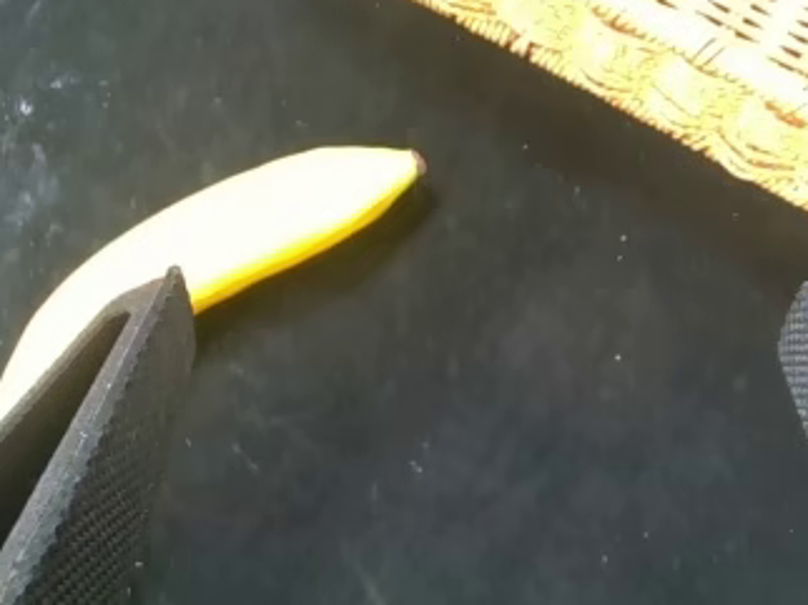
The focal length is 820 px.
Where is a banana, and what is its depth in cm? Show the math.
Pixel: (244, 227)
Edges: (13, 351), (400, 148)
Apparent size = √((400 - 13)² + (351 - 148)²) = 437 px
Physical size ≈ 14.6 cm
Distance from the camera = focal length × physical size / apparent size = 820 × 14.6 / 437 = 27.4 cm
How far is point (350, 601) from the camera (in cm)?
27.6
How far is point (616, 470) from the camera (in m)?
0.268
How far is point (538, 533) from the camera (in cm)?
27.0
